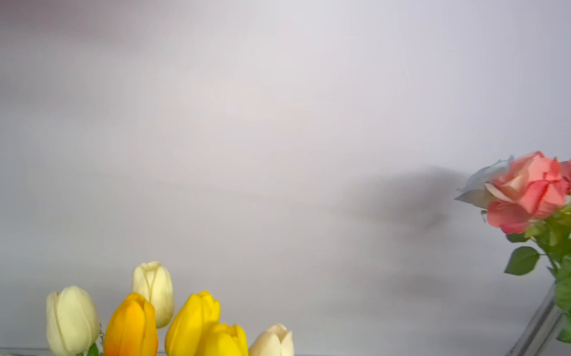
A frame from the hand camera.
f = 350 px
Now determine: the spot at pixel x=27, y=44 or the spot at pixel x=16, y=286, which is farther from the camera?
Answer: I think the spot at pixel x=16, y=286.
I'd like the distance from the camera to the spot at pixel x=179, y=251.
Answer: Roughly 508 millimeters from the viewpoint.
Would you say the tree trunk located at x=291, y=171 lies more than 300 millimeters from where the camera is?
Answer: I don't see a tree trunk.
